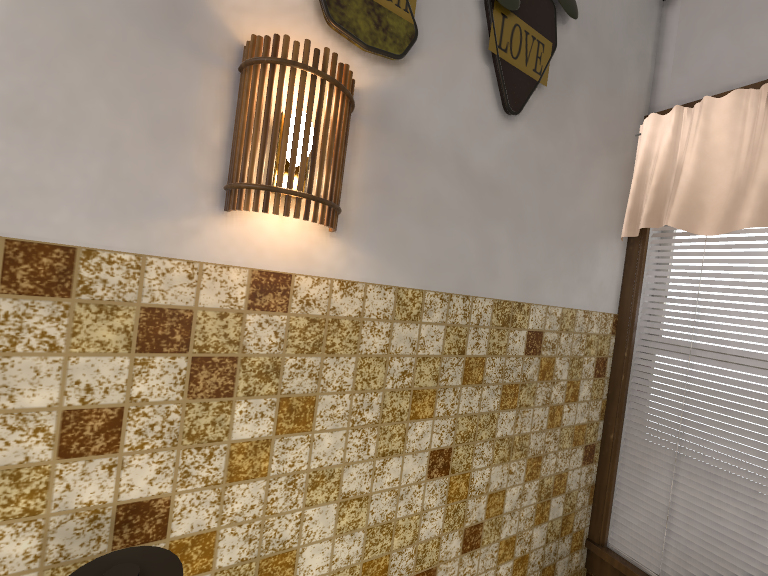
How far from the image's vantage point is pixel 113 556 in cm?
47.8

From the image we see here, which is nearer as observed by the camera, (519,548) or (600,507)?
(519,548)

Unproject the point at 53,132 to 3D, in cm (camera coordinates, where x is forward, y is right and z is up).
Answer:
(51.3, -47.8, 22.5)

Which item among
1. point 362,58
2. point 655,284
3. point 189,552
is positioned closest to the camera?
point 189,552

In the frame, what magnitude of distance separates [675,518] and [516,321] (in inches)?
35.03

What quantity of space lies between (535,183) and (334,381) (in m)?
0.816

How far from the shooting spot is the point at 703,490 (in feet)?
3.688

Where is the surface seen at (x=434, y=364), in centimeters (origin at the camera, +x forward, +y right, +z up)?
(91.1, 13.0, -19.6)

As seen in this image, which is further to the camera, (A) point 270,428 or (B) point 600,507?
(B) point 600,507

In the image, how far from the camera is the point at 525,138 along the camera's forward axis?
3.364ft

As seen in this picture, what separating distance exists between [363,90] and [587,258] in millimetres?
945

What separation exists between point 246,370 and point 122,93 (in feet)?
1.627

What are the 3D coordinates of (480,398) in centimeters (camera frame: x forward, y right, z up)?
(100.8, 27.4, -31.4)

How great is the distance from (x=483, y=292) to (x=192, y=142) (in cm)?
75.9

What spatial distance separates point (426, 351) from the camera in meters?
0.895

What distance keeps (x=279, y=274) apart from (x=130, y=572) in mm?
468

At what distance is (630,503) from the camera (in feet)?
4.243

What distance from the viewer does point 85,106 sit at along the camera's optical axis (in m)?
0.529

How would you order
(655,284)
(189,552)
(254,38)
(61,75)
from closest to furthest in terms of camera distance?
1. (61,75)
2. (254,38)
3. (189,552)
4. (655,284)

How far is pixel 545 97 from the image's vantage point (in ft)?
3.466

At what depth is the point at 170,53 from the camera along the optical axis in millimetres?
577

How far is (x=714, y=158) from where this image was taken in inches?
43.87
